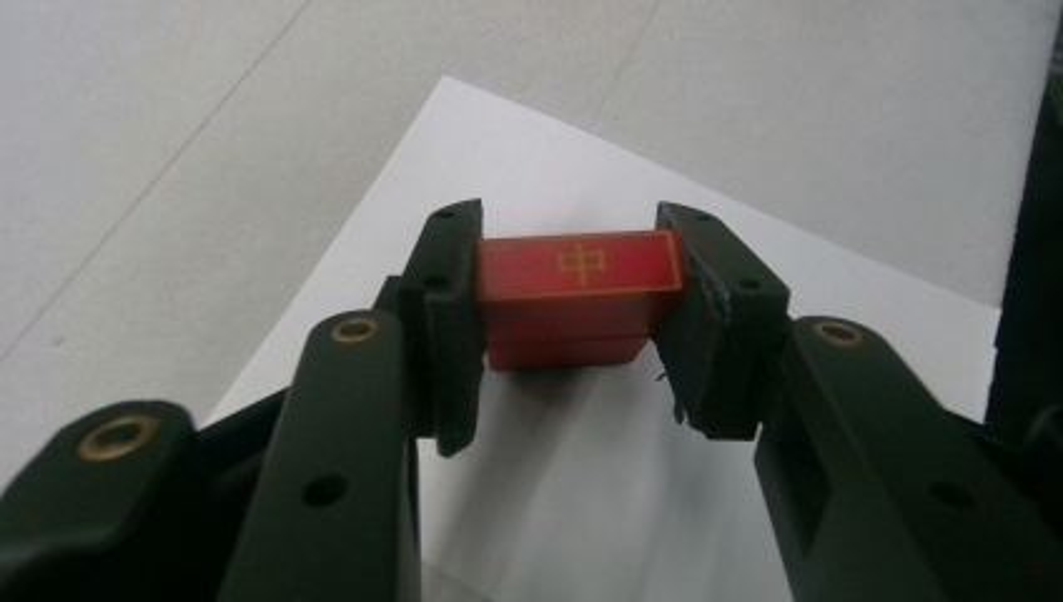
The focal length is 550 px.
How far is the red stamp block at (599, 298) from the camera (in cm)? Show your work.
Physical size ≈ 2.8 cm
Opposite edges: (482, 305), (678, 294)
Size in pixels = √((678 - 482)² + (305 - 294)²) = 196 px
Depth = focal length · physical size / size in pixels = 550 · 2.8 / 196 = 7.9 cm
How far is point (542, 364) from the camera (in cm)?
11.9
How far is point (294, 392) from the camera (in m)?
0.060
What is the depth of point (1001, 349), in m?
0.124
